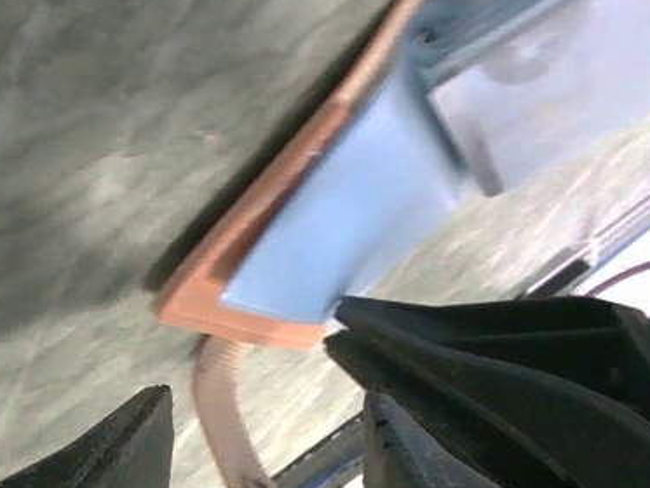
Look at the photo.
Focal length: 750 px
Operator: depth from camera for the surface at (159, 302)
(Unit: m) No need to be exact.
Robot: 0.16 m
Operator: Tell me the distance from the viewpoint to the surface at (89, 49). (Unit: m) No need to be exact.
Robot: 0.11 m
Operator: The surface at (89, 366) and the surface at (542, 258): how much farther off is the second one in m? No need to be exact.
Robot: 0.29 m
Operator: Tell me how far into the scene the surface at (46, 347) sits, measured from the camera. (Unit: m) No need to be exact.
Robot: 0.15 m
Operator: dist the surface at (89, 49) to the surface at (89, 366) in m? No need to be exact.
Robot: 0.08 m
Operator: Quick check: how far is the surface at (649, 354) from the surface at (46, 347) in m? No need to be exact.
Robot: 0.14 m
Operator: Tell me which of the surface at (440, 298) and the surface at (649, 354) is more distant from the lens.
Robot: the surface at (440, 298)
